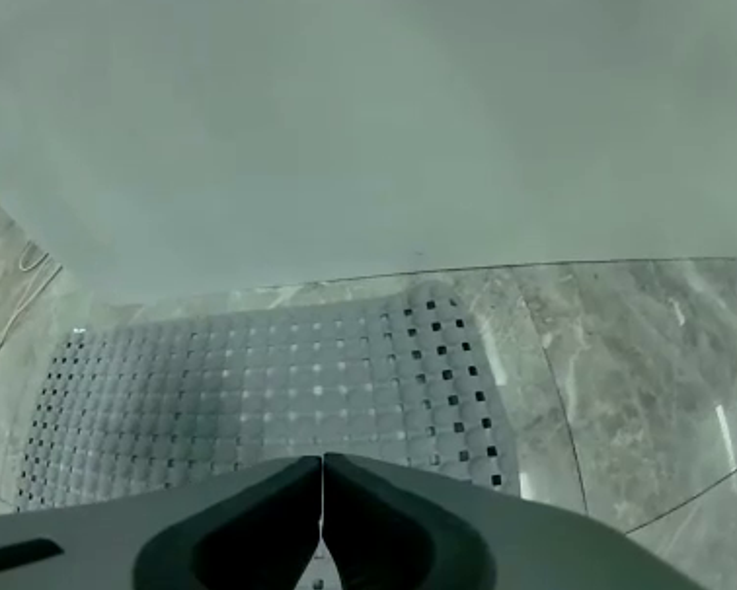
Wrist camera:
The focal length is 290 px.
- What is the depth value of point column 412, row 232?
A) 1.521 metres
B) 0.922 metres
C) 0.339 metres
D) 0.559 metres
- C
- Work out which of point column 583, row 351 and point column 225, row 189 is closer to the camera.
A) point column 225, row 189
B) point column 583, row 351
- A
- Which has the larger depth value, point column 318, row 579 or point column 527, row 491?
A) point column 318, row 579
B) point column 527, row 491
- B
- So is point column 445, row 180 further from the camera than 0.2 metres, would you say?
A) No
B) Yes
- B
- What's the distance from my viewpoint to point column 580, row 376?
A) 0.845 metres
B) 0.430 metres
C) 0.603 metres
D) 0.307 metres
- D
